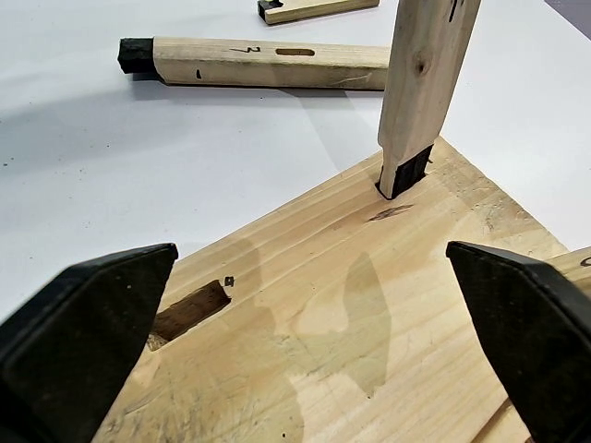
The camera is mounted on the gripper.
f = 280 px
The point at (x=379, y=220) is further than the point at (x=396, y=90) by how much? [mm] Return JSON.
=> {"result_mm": 33}
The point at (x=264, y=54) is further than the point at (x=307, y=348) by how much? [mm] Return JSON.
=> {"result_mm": 98}
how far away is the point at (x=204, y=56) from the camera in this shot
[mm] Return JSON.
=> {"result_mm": 219}
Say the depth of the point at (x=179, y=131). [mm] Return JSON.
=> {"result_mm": 215}
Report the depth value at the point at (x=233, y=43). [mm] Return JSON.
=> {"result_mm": 231}
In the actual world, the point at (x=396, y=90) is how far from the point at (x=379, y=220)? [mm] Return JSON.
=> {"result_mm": 67}
